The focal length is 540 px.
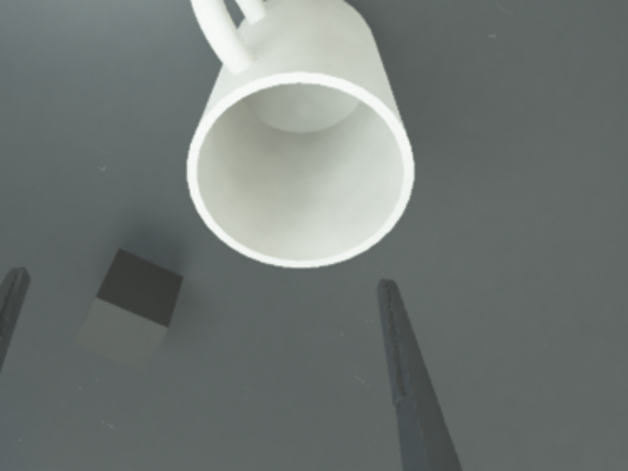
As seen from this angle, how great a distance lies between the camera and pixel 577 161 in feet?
1.02

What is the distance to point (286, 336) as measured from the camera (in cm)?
39.3

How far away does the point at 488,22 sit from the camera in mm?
265

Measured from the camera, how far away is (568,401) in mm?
431

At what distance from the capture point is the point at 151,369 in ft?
1.36

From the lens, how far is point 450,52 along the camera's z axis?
0.27 meters

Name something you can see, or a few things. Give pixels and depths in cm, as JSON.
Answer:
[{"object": "mug", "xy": [294, 139], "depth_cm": 28.6}, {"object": "cube", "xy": [131, 311], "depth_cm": 31.4}]

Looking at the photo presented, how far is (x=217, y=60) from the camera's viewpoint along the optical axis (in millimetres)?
272

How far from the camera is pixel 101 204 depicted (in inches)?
12.75
